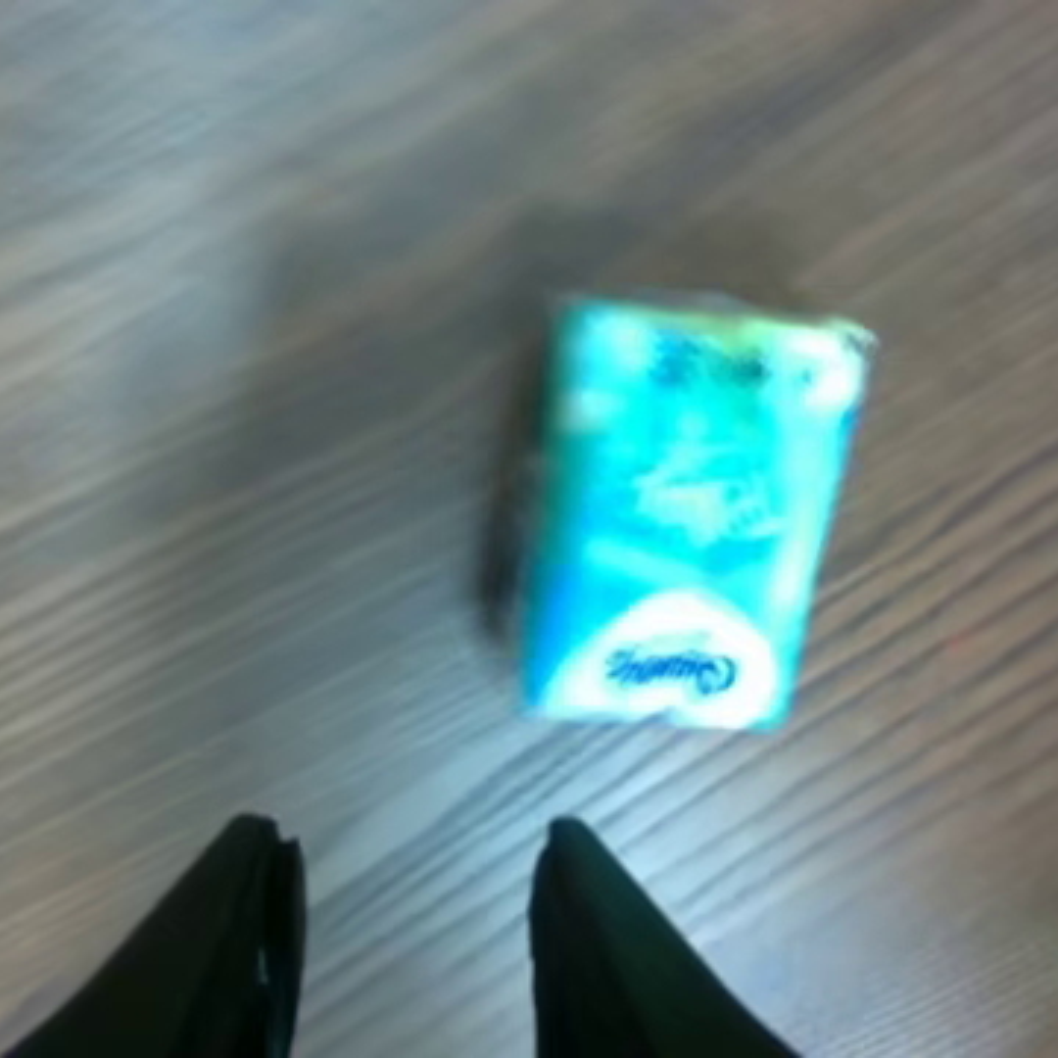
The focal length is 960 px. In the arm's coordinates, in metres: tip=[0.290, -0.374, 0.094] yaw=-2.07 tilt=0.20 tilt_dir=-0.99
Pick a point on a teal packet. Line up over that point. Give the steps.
Teal packet: pixel (703, 395)
Going straight down, the gripper lands at: (346, 564)
Error right in the image: about 0.057 m
Error up in the image: about 0.038 m
Image right, in the arm's axes = (cos(yaw), sin(yaw)) = (cos(-2.07), sin(-2.07)) = (-0.479, -0.878)
Image up, in the arm's axes = (-sin(yaw), cos(yaw)) = (0.878, -0.479)
Move = error right * image right + error up * image up = 0.057 * (-0.479, -0.878) + 0.038 * (0.878, -0.479) = (0.006, -0.068) m
Goal = tip + move = (0.290, -0.374) + (0.006, -0.068) = (0.296, -0.442) m
Length of the move = sqrt(0.006^2 + (-0.068)^2) = 0.068 m
Lined up before the move (within 0.02 m)? 0.068 >= 0.02, so no
